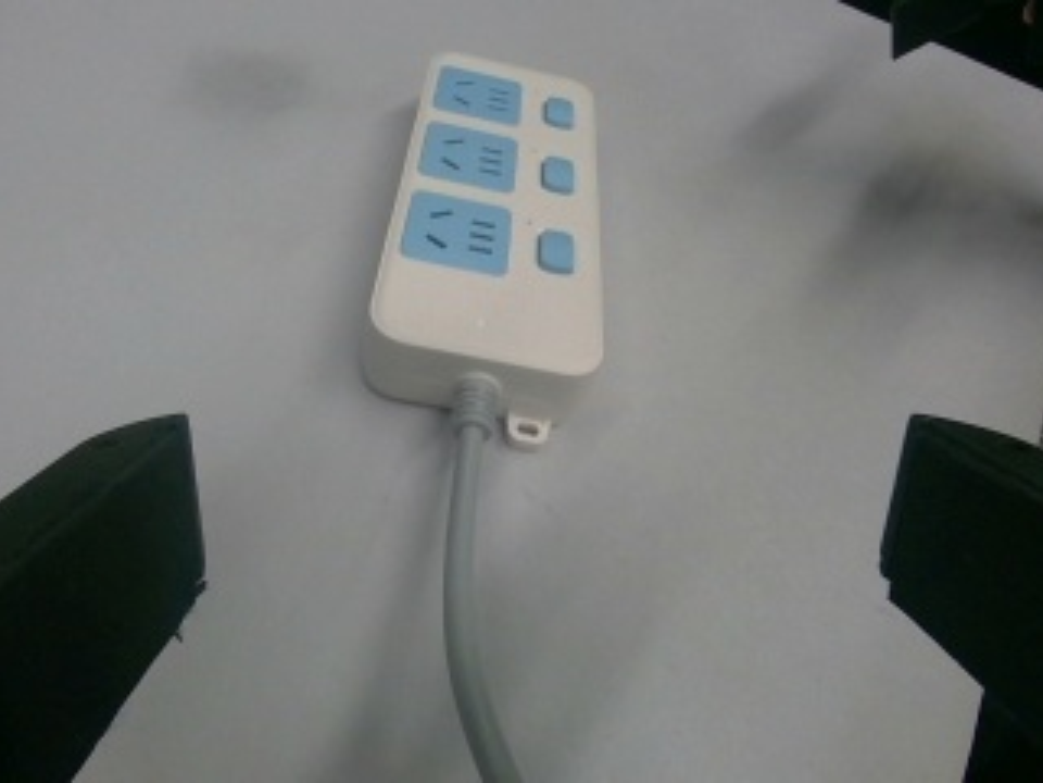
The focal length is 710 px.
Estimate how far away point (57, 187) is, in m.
0.254
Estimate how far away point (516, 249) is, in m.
0.231
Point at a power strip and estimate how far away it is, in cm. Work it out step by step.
Location: (487, 282)
Opposite edges: (393, 225), (601, 277)
Size in pixels = √((601 - 393)² + (277 - 225)²) = 214 px
Actual size ≈ 7.0 cm
Distance from the camera = focal length × actual size / size in pixels = 710 × 7.0 / 214 = 23.2 cm
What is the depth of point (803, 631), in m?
0.201
